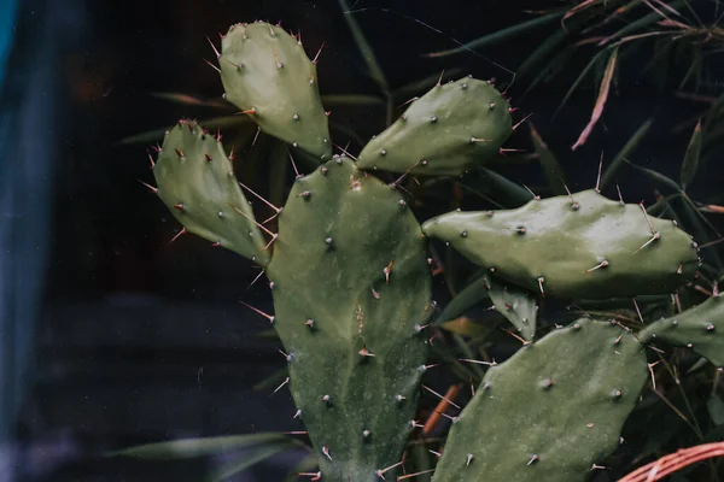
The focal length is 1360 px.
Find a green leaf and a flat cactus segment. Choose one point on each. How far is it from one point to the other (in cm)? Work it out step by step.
Green leaf: at (198, 446), depth ≈ 104.1 cm
Flat cactus segment: at (574, 247), depth ≈ 90.6 cm
Difference across the image ≈ 30.8 cm
Depth difference = 104.1 - 90.6 = 13.5 cm
Straight-line distance = √(difference across the image² + depth difference²) = √(30.8² + 13.5²) = 33.6 cm
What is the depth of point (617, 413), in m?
0.910
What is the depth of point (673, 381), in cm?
104.1
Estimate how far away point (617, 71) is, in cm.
103.0
